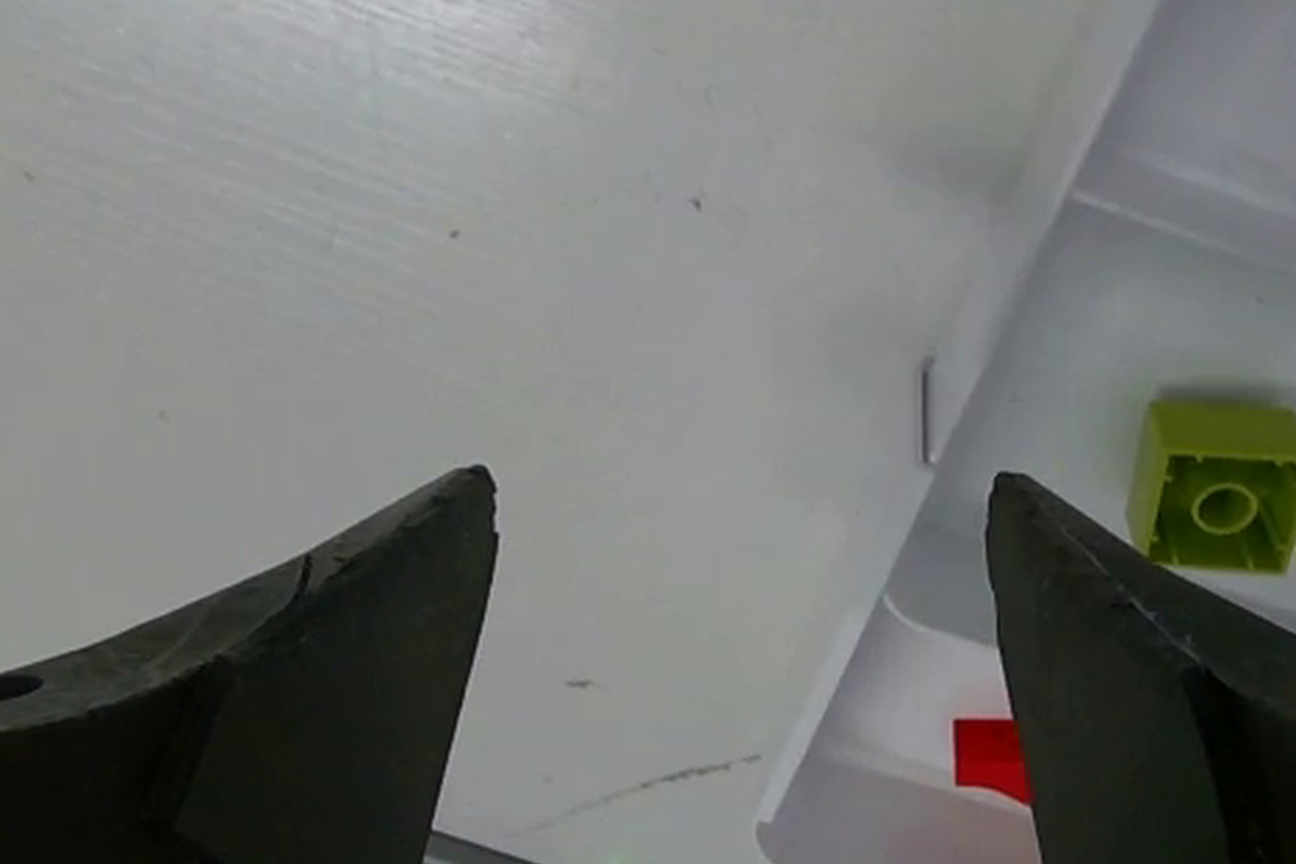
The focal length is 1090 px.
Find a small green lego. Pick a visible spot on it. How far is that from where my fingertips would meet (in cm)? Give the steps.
Where the fingertips would meet: pixel (736, 496), depth ≈ 14.9 cm
Small green lego: pixel (1225, 469), depth ≈ 22.9 cm
Ahead = object depth - fingertip depth = 22.9 - 14.9 = 8.0 cm
Right of the fingertips ≈ 10.0 cm
Down from the fingertips ≈ 0.4 cm
Straight-line distance = √(ahead² + right² + down²) = √(8.0² + 10.0² + 0.4²) = 12.8 cm
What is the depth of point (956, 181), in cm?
23.0
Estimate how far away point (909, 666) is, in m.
0.296
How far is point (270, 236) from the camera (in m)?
0.257
